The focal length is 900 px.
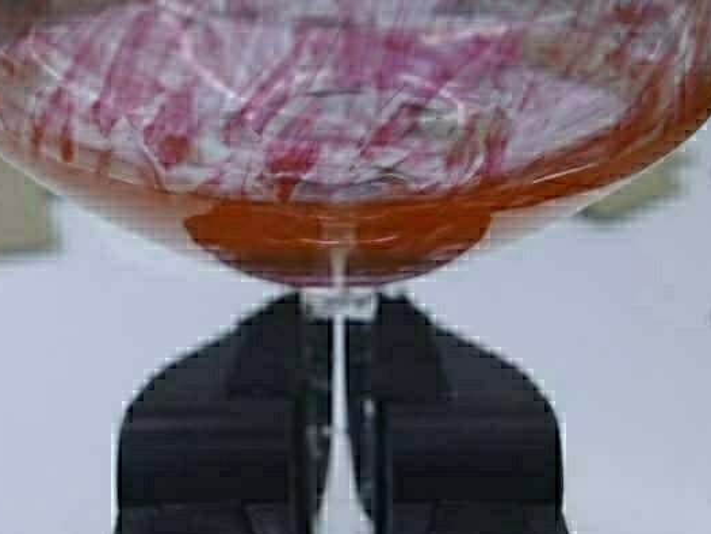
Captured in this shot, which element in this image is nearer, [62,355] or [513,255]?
[62,355]

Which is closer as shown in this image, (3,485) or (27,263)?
(3,485)

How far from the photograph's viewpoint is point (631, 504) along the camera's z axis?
1.848 feet

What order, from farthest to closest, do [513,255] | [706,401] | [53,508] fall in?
[513,255] > [706,401] > [53,508]

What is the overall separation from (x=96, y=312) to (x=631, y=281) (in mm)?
477

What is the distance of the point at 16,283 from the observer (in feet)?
2.49

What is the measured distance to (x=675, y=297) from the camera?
80.9 centimetres

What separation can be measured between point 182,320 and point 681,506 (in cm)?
39.6

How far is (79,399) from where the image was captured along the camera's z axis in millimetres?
624

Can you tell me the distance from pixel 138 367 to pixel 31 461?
0.379ft

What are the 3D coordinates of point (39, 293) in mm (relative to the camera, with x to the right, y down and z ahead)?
(-264, 22, 746)

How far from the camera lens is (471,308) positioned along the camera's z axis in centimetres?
76.8

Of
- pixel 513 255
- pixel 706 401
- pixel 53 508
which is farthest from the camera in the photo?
pixel 513 255

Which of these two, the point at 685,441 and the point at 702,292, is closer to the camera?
the point at 685,441

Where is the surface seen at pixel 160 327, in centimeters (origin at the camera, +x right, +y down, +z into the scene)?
(-15.5, 4.8, 71.2)

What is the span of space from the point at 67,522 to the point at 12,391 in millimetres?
143

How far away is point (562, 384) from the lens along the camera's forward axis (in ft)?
2.22

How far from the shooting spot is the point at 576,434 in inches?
24.53

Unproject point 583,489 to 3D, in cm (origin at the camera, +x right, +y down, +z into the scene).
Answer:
(14.6, 14.3, 57.3)

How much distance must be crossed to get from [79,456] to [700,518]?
0.40 meters

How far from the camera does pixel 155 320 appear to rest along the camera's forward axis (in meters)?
0.72

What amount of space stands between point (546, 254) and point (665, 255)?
0.12 meters

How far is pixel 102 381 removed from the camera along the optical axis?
64.3cm
